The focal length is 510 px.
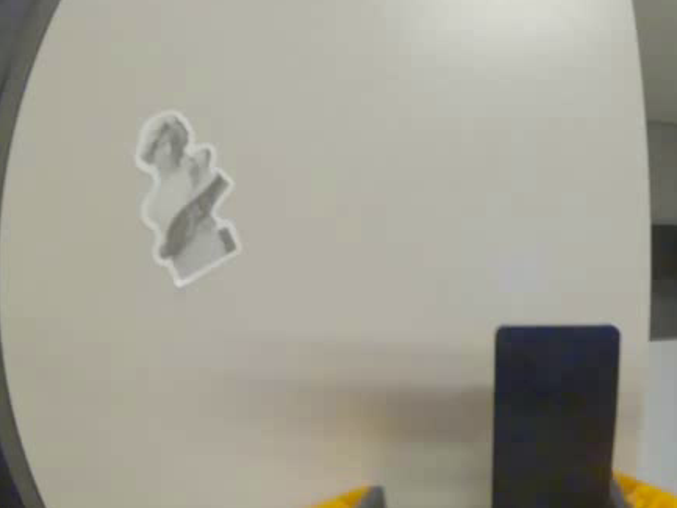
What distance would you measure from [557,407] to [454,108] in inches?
3.87

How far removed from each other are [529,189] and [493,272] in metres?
0.029

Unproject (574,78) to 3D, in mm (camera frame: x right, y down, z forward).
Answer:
(69, -62, 131)

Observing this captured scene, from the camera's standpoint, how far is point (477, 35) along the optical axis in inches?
5.46

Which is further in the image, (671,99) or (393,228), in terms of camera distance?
(671,99)

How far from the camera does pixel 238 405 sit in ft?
0.491

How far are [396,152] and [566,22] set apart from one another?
0.075m

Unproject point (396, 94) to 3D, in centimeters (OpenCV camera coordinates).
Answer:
(1.6, -5.4, 14.3)

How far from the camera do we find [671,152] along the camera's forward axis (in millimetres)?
377

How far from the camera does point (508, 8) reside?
137 millimetres

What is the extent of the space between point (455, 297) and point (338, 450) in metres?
0.064

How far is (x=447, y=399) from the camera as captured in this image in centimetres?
13.5

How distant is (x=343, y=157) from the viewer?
0.145 meters

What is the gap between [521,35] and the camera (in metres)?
0.136

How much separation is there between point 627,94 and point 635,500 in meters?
0.135

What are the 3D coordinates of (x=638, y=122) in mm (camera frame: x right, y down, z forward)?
(89, -46, 126)

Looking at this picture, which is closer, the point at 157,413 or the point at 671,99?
the point at 157,413

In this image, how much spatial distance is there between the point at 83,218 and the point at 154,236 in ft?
0.116

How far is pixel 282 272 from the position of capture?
0.148 metres

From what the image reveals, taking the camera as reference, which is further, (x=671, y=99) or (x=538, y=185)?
(x=671, y=99)

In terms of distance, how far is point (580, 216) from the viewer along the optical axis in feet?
0.422
